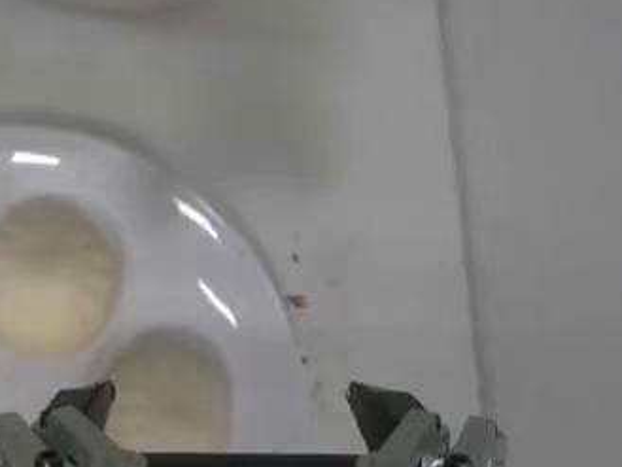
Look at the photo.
What's the camera-distance offset of the spot at (509, 169) beyond the spot at (184, 203)?

12.0 cm.

Guess how far the spot at (318, 89) is from the lens.

44.2 cm.

So how far away from us is the spot at (373, 190) in this picture?

44.8 cm.

What distance is the spot at (163, 2) from the camera at?

39.7 cm.

Depth to the spot at (216, 295), please.

36.8 cm.

How far off is the spot at (125, 303) from whoever took this picture?

34.5 cm.

